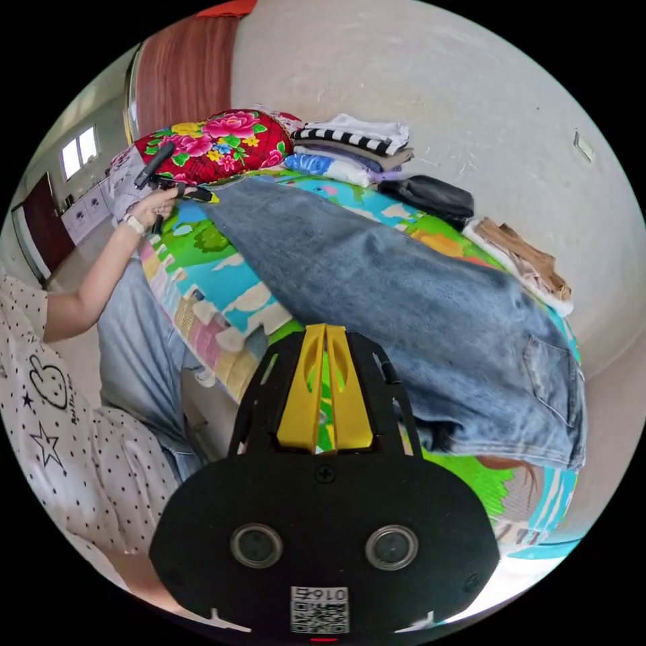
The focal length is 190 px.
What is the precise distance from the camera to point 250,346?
26.6 centimetres

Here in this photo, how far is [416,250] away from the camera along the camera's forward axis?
338 millimetres

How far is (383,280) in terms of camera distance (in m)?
0.296

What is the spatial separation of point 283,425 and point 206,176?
1007 millimetres

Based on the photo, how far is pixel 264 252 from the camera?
0.334 meters

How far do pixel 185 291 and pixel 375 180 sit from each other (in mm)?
833

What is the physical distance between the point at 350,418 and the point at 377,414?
11mm

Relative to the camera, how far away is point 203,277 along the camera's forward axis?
0.321 meters

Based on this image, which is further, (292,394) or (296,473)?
(292,394)

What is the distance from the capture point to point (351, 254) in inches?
13.02

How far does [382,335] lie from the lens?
9.35 inches

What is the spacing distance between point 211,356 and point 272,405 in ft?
0.887

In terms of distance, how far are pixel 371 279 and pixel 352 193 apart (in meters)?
0.554

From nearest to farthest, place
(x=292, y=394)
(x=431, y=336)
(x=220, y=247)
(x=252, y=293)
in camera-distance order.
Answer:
(x=292, y=394) < (x=431, y=336) < (x=252, y=293) < (x=220, y=247)

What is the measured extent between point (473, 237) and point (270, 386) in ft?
2.635

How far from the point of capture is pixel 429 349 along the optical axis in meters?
0.228

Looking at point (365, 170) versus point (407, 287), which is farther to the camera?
point (365, 170)

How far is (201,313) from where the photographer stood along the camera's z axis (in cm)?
29.1

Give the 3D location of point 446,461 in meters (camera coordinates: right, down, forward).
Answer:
(0.154, 0.166, 0.179)

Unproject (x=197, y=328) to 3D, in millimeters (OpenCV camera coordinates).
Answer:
(-226, -3, 291)

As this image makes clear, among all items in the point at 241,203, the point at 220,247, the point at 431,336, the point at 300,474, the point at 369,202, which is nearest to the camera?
the point at 300,474

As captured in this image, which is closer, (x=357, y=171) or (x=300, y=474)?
(x=300, y=474)

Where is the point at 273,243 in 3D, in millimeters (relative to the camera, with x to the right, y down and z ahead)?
(-103, -172, 345)
